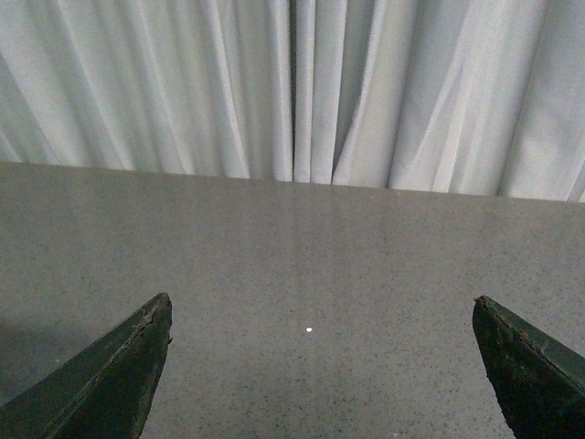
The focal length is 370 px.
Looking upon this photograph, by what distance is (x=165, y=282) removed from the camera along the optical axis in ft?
1.51

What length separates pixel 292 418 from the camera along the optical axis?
30.8 cm

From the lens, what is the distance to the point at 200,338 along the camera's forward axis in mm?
382

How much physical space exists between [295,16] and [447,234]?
0.39 metres

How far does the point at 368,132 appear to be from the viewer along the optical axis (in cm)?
61.1

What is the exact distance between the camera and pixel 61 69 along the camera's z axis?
68.2 cm

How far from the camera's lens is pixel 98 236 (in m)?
0.55

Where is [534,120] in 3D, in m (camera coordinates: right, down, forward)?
(0.356, -0.153, 0.531)

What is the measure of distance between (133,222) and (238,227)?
0.17 m

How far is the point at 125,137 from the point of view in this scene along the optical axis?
0.74 metres

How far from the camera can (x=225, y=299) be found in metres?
0.43

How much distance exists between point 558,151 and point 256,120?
48.5 centimetres

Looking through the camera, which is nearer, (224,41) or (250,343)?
(250,343)

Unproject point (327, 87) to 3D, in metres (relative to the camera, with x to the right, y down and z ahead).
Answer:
(0.054, -0.211, 0.561)

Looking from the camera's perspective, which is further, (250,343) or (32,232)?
(32,232)

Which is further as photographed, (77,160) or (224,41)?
(77,160)

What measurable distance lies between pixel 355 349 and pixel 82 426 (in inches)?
13.01
